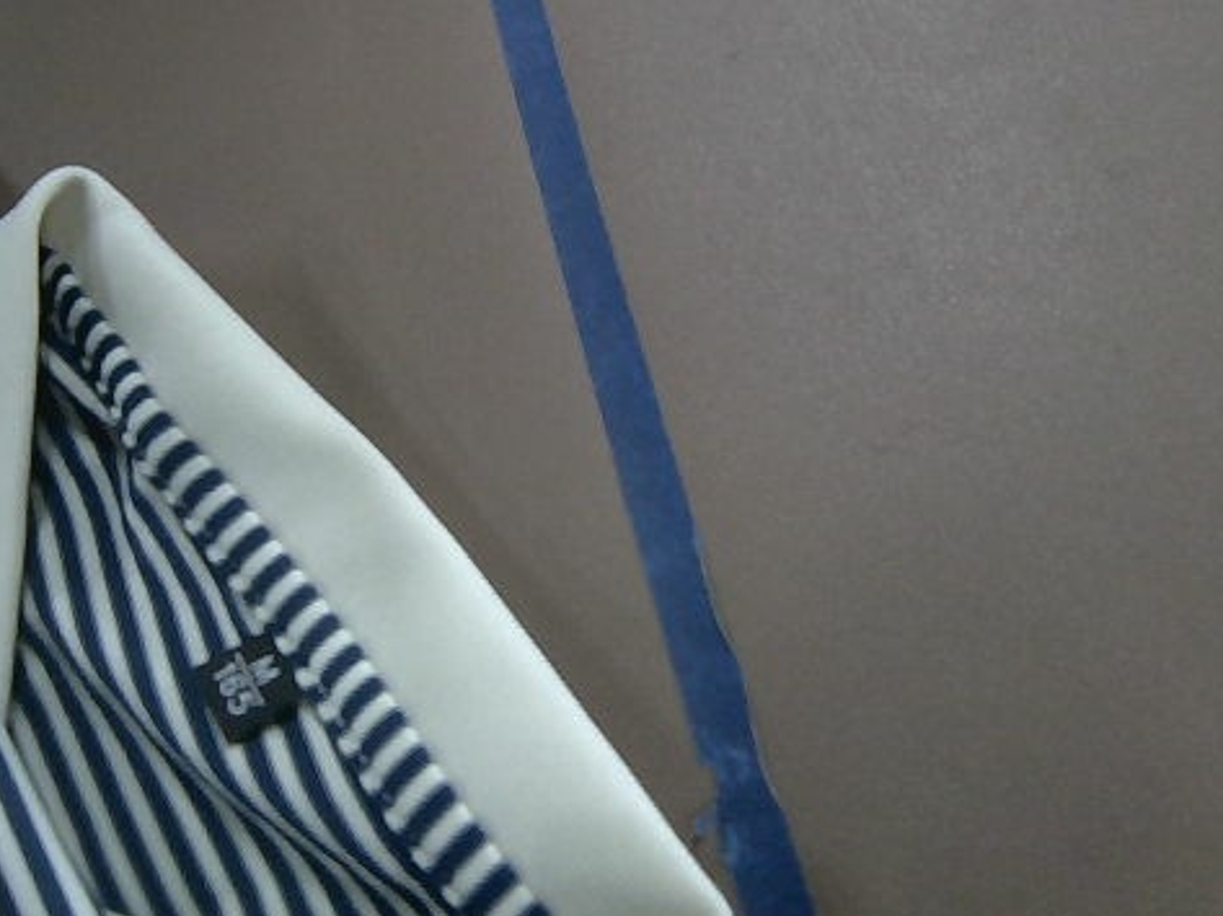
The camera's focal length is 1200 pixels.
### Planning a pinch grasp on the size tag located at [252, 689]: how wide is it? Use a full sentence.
A gripper closing on the size tag located at [252, 689] needs an opening of about 14 millimetres.

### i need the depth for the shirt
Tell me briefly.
The camera depth at the shirt is 192 millimetres.

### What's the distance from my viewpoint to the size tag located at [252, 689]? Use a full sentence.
From the viewpoint of this photo, the size tag located at [252, 689] is 184 millimetres away.

